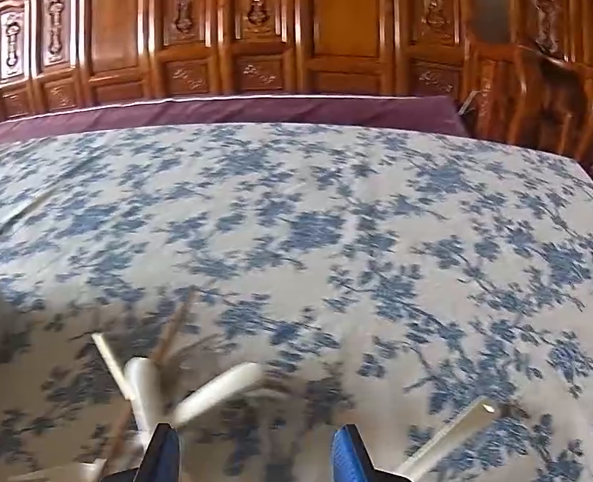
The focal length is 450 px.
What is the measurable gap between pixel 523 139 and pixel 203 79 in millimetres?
924

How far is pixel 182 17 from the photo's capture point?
1.204 metres

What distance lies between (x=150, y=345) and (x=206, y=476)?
107 millimetres

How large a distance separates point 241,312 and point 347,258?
3.95 inches

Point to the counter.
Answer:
(332, 244)

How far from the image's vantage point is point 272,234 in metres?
0.387

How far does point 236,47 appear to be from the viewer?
120.9 centimetres

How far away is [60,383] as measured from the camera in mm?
251

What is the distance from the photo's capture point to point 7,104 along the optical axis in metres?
1.391

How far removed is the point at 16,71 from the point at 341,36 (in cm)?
114.1

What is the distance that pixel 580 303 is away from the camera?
31.0cm

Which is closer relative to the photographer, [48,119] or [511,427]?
[511,427]

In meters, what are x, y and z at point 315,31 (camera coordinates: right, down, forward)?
(0.063, -0.586, 1.158)

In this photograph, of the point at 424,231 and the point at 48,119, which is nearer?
the point at 424,231

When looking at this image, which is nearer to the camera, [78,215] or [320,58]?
[78,215]

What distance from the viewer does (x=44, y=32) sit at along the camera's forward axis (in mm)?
1283

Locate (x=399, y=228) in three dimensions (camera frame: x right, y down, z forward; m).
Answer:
(0.091, -0.012, 0.395)

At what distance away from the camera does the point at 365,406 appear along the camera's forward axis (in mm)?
238
